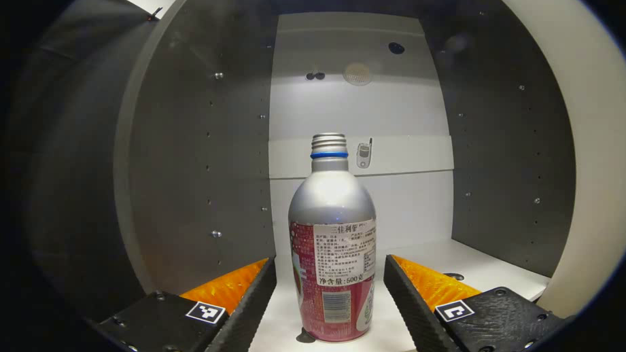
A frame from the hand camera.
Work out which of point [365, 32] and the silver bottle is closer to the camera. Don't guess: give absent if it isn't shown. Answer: the silver bottle
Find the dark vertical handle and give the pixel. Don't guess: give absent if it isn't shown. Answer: absent
